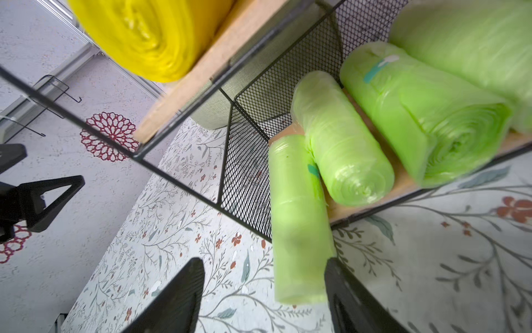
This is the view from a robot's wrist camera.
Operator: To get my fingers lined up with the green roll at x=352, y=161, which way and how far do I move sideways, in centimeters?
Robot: 5.8 right
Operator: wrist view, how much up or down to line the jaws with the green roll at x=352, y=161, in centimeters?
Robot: 3.3 up
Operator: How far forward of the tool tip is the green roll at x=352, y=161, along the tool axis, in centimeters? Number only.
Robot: 5.0
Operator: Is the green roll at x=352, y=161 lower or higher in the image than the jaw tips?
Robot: higher
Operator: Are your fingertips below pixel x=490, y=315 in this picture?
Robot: no
